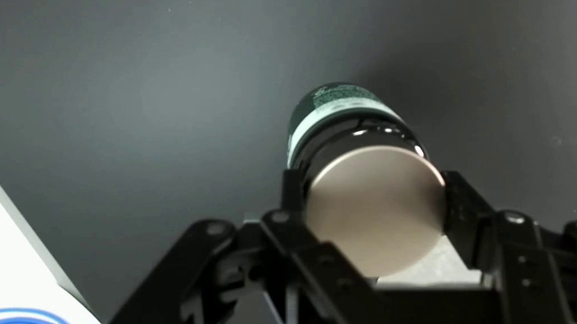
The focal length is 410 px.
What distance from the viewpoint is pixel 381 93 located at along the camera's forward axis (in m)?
0.377

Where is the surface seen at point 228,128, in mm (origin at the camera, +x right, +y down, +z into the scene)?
(-57, -33, 400)

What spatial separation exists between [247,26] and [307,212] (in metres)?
0.265

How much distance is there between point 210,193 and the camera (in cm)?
42.1

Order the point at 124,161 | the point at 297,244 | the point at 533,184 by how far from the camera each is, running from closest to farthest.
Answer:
the point at 297,244 < the point at 533,184 < the point at 124,161

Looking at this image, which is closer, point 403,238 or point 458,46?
point 403,238

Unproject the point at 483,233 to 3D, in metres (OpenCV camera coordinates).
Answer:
(0.061, 0.022, 0.128)

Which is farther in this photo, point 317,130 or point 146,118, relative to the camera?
point 146,118

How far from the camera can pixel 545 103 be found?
1.198ft

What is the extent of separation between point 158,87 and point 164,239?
158mm

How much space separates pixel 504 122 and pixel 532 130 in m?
0.026

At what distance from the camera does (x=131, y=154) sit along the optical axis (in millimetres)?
417

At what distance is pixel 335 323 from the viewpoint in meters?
0.078

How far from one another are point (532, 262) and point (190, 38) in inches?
13.67

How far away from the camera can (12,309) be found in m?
0.493

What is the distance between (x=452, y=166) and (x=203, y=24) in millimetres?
265

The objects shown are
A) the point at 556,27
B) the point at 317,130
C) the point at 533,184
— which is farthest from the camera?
the point at 533,184

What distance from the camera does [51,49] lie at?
395 millimetres

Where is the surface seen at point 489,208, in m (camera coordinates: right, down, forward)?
(0.064, 0.015, 0.131)

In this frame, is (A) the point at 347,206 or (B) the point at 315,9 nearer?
(A) the point at 347,206

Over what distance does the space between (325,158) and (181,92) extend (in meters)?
0.274

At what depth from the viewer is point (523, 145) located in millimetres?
378

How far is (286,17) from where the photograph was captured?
1.201ft
